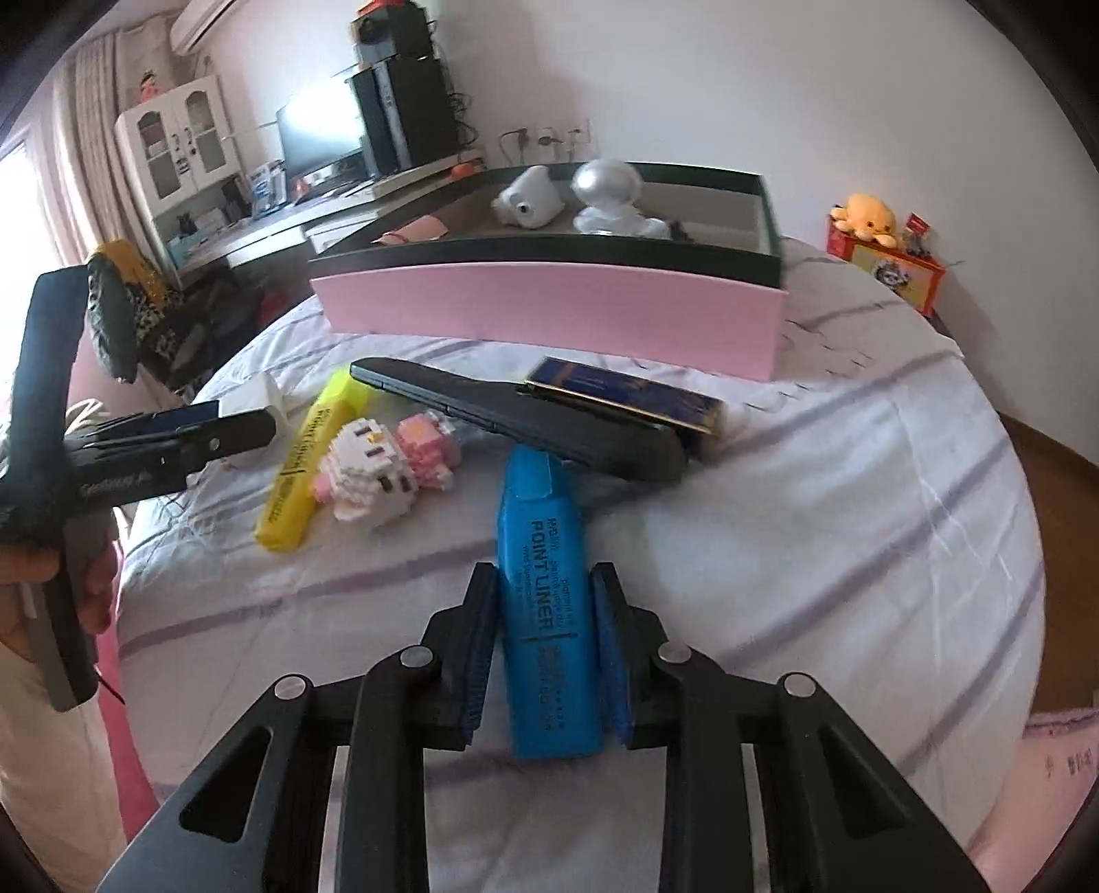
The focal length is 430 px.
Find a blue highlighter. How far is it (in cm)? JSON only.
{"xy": [551, 646], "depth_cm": 9.3}
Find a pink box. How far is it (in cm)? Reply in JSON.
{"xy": [711, 323], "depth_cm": 15.7}
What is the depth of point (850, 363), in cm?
16.4
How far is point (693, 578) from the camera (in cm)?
11.2
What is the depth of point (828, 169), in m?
0.722
